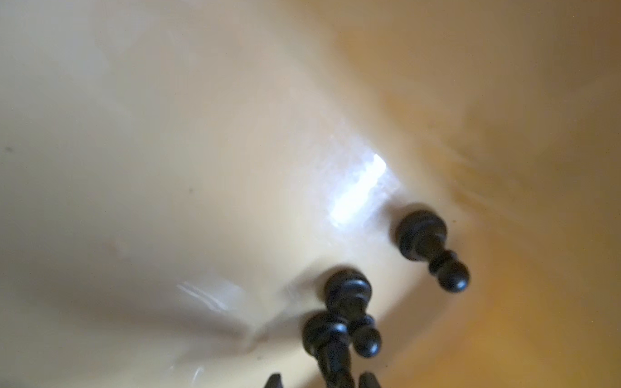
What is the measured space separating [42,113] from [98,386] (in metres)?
0.086

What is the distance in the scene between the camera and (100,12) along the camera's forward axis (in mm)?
61

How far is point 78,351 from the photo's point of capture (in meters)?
0.094

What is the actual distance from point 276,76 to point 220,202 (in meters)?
0.033

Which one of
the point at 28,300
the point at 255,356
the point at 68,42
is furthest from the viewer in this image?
the point at 255,356

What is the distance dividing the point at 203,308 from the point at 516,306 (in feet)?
0.325

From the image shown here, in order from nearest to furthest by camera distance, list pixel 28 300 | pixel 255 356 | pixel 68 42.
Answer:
pixel 68 42 → pixel 28 300 → pixel 255 356

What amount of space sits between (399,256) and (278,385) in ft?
0.168

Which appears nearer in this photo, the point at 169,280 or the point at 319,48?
the point at 319,48

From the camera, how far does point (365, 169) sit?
82mm

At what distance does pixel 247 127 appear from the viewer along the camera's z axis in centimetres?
7.3

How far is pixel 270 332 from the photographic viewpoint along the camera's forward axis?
0.338ft

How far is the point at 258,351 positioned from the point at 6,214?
7.9 centimetres

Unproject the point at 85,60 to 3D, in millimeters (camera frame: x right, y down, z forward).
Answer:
(-44, -24, 64)

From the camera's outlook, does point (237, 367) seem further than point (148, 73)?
Yes

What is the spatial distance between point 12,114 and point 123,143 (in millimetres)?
20

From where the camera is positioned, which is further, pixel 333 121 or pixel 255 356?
pixel 255 356

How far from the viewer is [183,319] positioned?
3.73 inches

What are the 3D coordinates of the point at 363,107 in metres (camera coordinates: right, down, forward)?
(0.013, -0.019, 0.075)

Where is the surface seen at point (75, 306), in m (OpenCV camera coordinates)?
(-0.067, 0.030, 0.087)

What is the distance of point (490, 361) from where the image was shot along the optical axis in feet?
0.320

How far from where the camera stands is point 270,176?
0.079 m

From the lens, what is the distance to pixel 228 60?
67 millimetres
